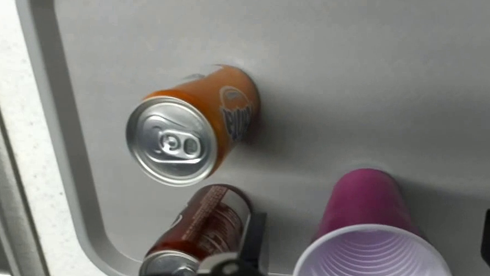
I'm about to grab the can seen at column 190, row 121. How wide is it (mm)? Answer in a sentence.

My estimate is 51 mm.

Which has the larger distance to the camera, the grey tray or the can seen at column 190, row 121? Answer in a sentence.

My answer is the grey tray.

The cup is how far from the camera (mm)? Tell me briefly.

299 mm, roughly.

